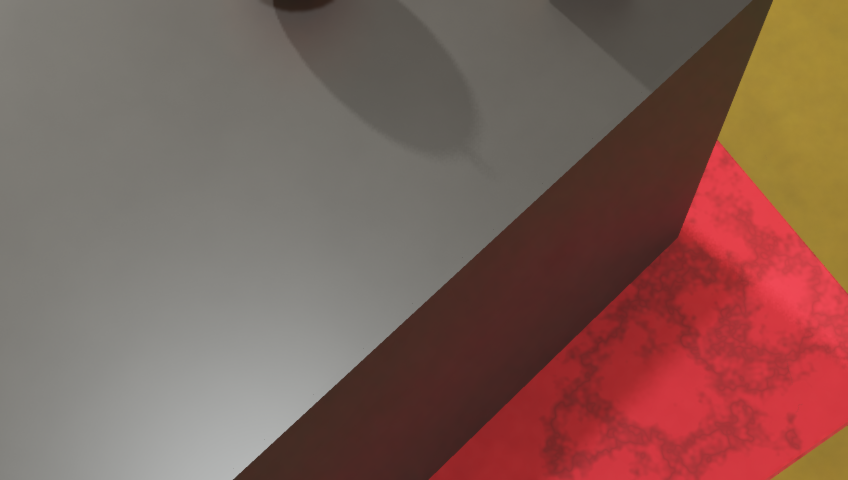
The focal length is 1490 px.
Q1. Let me know the depth of the surface at (64, 139). Give it in cm.
A1. about 78.4 cm

Q2. For this image, determine the depth of the surface at (706, 84). Give it in cm.
A2. about 87.9 cm

Q3. Figure out whether the surface at (510, 353) or the surface at (349, 333) is nearer the camera.
A3. the surface at (349, 333)

Q4. How far into the scene is the surface at (637, 285), counting from the camera in cm?
A4. about 114.8 cm

Q5. What's the camera's distance to the surface at (635, 278) in cm?
A5. about 115.0 cm

Q6. What distance separates the surface at (816, 394) from the camera in cm?
A6. about 111.4 cm

